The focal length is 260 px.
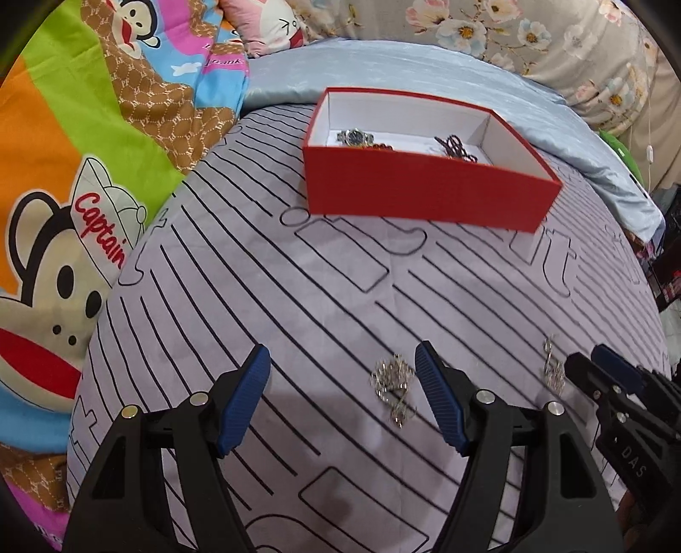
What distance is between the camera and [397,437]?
0.124 metres

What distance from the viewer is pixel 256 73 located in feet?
1.426

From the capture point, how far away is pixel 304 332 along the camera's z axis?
0.526 ft

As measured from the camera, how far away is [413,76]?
43.4 centimetres

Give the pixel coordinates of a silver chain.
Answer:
(393, 389)

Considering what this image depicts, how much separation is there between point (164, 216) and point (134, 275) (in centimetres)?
7.2

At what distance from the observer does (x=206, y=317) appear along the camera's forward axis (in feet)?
0.532

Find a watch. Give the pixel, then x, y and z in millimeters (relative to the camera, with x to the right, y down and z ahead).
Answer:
(355,137), at (17, -162, 275)

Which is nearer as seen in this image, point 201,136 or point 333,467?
point 333,467

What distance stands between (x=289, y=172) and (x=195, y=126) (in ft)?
0.835

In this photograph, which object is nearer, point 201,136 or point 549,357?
point 549,357

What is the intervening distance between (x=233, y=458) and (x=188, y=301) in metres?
0.113

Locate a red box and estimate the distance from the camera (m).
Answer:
(425, 194), 0.190 m

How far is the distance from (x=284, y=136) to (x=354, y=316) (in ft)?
0.860

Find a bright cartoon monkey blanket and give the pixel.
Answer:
(64,191)

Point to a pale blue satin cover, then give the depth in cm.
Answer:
(425, 68), 51.8 cm

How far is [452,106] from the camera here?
0.270 meters

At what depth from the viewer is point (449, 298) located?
0.174 meters

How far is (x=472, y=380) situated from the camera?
5.57 inches

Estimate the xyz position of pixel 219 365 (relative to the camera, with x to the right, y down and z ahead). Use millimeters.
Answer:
(-76, 56, 145)

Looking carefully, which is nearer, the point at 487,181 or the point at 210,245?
the point at 487,181

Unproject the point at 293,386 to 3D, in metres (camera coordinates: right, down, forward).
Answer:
(-0.027, 0.064, 0.141)
